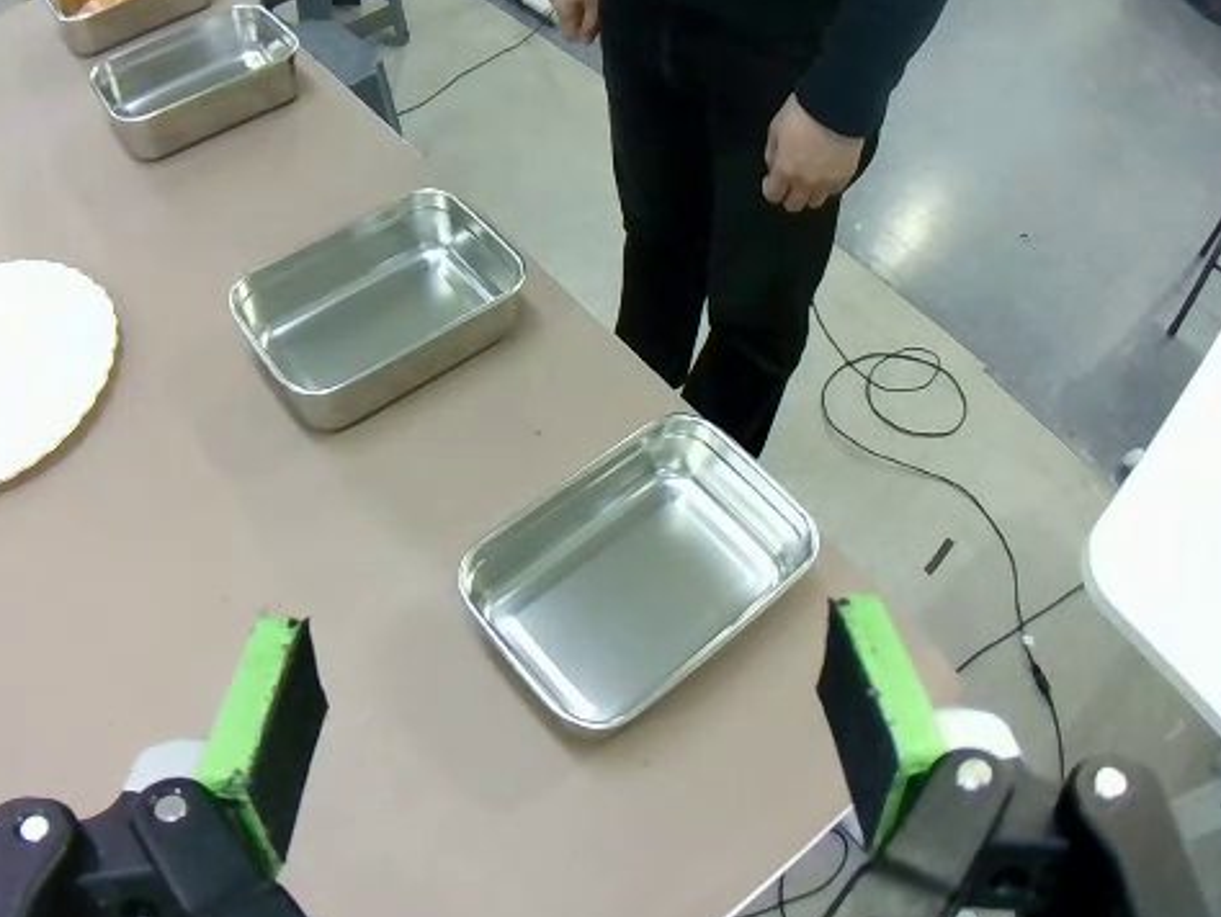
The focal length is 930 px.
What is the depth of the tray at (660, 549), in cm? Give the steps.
Physical size: about 18.4 cm
Opposite edges: (514, 665), (758, 467)
Apparent size = sqrt((758 - 514)^2 + (665 - 467)^2) = 314 px
Distance = focal length * physical size / apparent size = 930 * 18.4 / 314 = 54.5 cm
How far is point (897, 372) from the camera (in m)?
1.75
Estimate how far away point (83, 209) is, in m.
0.75
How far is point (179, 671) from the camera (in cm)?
50.3
